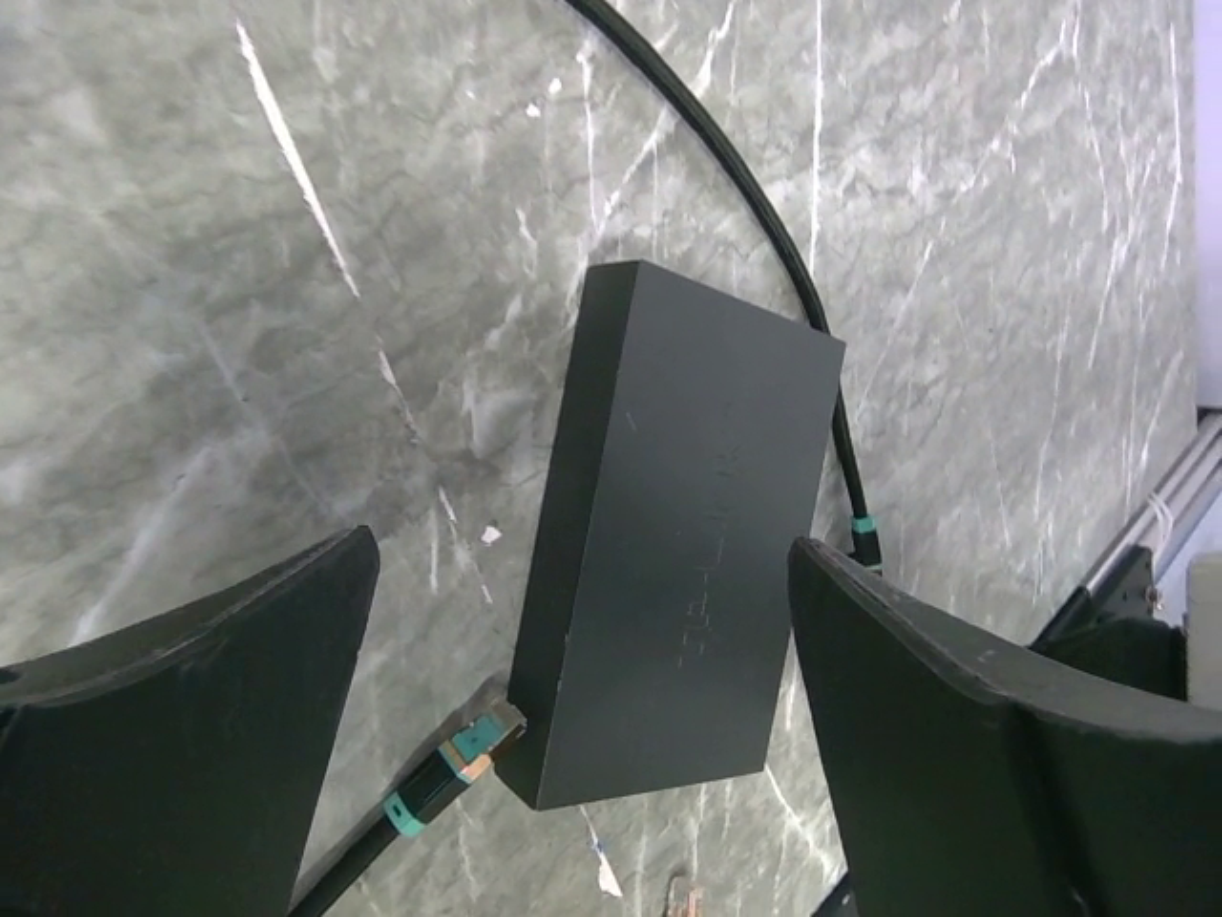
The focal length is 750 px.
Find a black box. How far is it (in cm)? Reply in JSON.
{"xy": [697, 402], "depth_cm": 22.9}
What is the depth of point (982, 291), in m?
0.37
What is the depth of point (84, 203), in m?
0.15
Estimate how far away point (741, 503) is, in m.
0.25
